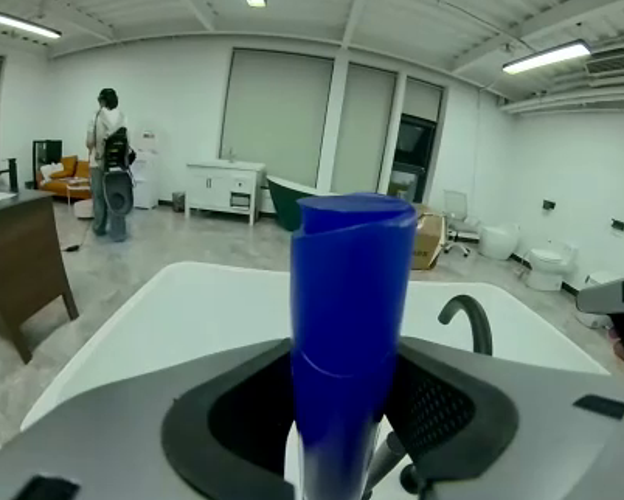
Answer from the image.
Operator: Compute the depth of the spot at (508, 208) in camera coordinates. Give it in m. Roughly is fine.
Robot: 3.1
Operator: depth of the spot at (342, 59)
Give it in m. Roughly is fine.
Robot: 2.7
Operator: Report the point-to-point distance between the spot at (508, 208) and the spot at (464, 163). Give it in m. Roughly is fine.
Robot: 1.1
Operator: If I drew a straight line from the spot at (542, 106) to the spot at (255, 19), how long would it be in m? Roughly is fine.
Robot: 4.2
